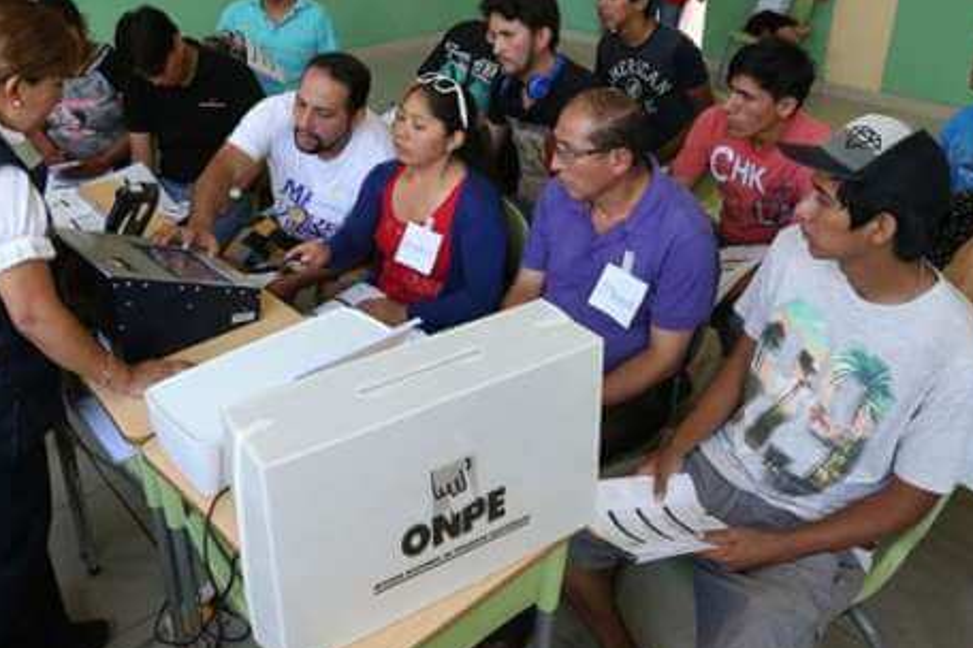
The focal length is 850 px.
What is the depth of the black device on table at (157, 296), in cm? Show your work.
Opposite edges: (59, 284), (260, 308)
Real size ≈ 37.1 cm
Size in pixels = √((260 - 59)² + (308 - 284)²) = 202 px
Distance = focal length × real size / size in pixels = 850 × 37.1 / 202 = 156.1 cm
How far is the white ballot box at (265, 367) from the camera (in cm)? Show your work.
Opposite edges: (173, 464), (350, 307)
Real size ≈ 34.2 cm
Size in pixels = √((350 - 173)² + (464 - 307)²) = 237 px
Distance = focal length × real size / size in pixels = 850 × 34.2 / 237 = 122.7 cm
